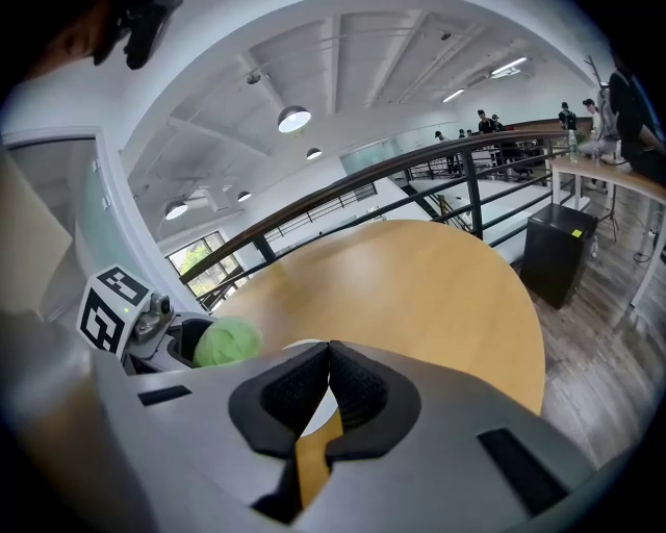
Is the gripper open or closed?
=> Closed, fingertips touching
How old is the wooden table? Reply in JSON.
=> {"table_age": null, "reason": "cannot be told from the photo"}
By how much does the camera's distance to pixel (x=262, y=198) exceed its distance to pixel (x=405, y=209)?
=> 2.53 m
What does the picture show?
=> A wide-angle view from a gripper over a round wooden table beside a railing, with a round green object at the left and people in the background.
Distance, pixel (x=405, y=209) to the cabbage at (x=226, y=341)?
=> 4.46 m
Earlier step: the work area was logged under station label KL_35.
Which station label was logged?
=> KL_35
